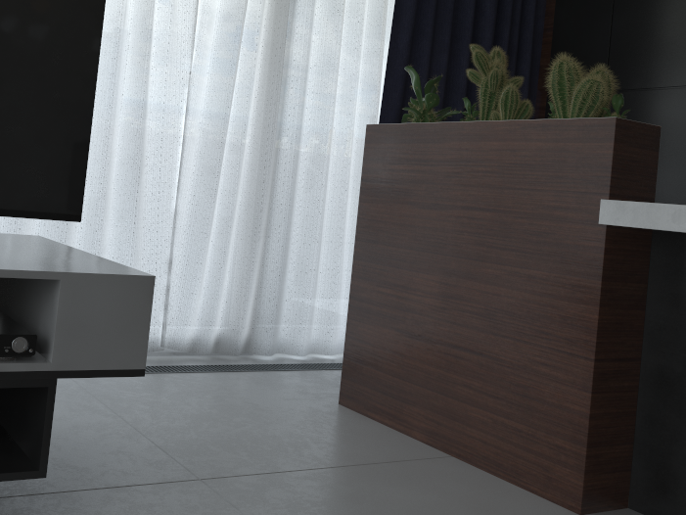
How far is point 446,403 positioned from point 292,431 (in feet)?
1.51

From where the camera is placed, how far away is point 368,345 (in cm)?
291

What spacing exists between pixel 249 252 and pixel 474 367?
135 centimetres

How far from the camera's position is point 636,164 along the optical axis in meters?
2.19

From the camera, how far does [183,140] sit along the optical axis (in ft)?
11.0

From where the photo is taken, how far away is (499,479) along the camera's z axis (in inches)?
94.5

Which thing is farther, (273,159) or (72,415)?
(273,159)

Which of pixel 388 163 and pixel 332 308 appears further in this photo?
pixel 332 308

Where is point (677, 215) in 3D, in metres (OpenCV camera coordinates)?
(0.74, -0.09, 1.95)

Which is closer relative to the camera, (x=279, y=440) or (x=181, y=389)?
(x=279, y=440)

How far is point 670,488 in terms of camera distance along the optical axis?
2.19m

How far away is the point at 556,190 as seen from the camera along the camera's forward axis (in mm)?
2275

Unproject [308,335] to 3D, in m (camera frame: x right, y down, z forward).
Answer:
(-0.15, 0.33, 3.78)

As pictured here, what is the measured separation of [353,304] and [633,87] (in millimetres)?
1819

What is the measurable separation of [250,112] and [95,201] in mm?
756

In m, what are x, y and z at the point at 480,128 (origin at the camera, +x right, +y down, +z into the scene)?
(0.40, -0.37, 2.51)

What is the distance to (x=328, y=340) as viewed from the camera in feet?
12.7

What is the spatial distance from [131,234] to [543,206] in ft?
5.37

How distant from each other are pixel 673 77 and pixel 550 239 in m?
1.85

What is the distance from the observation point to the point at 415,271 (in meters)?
2.72

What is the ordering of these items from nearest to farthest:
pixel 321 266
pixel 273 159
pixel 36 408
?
pixel 36 408 < pixel 273 159 < pixel 321 266

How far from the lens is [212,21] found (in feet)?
11.2

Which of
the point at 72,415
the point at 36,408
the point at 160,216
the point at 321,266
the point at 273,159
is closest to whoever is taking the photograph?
the point at 36,408
